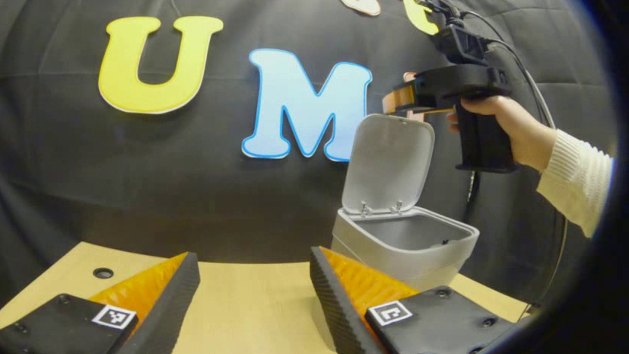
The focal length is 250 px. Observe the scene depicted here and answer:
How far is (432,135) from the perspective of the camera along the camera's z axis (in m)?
0.519

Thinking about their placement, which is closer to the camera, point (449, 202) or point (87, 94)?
point (87, 94)

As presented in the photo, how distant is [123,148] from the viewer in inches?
18.96

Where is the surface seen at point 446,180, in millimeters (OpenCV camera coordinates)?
(605, 40, 995)

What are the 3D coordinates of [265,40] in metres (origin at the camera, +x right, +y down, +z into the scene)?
(-0.124, -0.451, 0.600)

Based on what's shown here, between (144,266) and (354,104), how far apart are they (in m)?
0.810

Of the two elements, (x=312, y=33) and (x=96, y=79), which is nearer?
(x=96, y=79)

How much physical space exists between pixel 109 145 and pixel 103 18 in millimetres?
479

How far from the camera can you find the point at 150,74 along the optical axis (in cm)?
48.5

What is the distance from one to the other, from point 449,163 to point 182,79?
1090mm

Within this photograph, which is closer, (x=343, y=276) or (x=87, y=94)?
(x=343, y=276)

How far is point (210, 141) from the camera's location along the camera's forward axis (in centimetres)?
57.0

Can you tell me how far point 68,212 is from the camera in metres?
0.437

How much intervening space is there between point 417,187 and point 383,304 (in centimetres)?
49.6

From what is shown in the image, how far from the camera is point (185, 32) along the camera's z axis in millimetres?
489

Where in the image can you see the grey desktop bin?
[404, 243]

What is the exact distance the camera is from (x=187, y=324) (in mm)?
360

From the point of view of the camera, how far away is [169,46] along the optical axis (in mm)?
490
